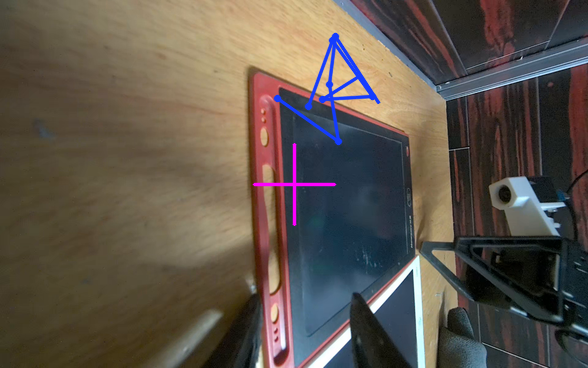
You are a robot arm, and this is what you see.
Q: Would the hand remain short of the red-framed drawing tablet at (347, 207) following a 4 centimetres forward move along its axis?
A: Yes
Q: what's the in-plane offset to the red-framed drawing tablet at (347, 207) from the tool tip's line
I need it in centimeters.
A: Right by 3.4 centimetres, up by 0.8 centimetres
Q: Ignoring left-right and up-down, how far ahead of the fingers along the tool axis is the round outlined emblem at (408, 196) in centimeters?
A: Approx. 15.7 centimetres
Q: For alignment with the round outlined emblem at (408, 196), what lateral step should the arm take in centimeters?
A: Right by 13.2 centimetres
